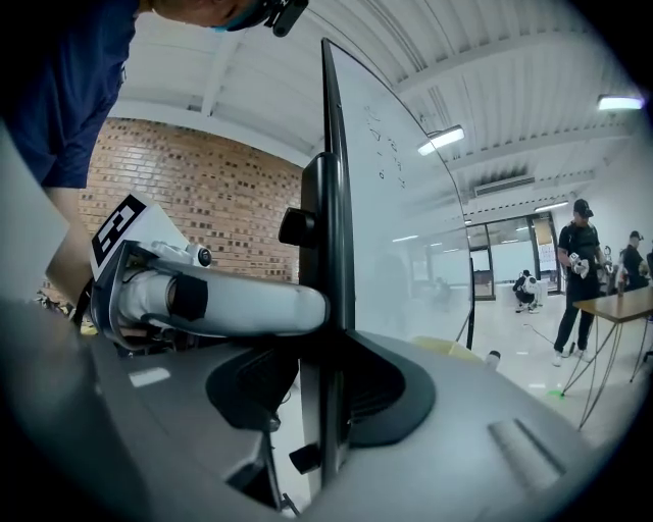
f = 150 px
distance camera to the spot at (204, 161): 924 mm.
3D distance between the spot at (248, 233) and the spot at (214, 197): 396 mm.
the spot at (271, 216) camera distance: 1319 mm.
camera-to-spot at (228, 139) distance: 1050 mm.
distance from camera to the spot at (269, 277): 1251 mm.
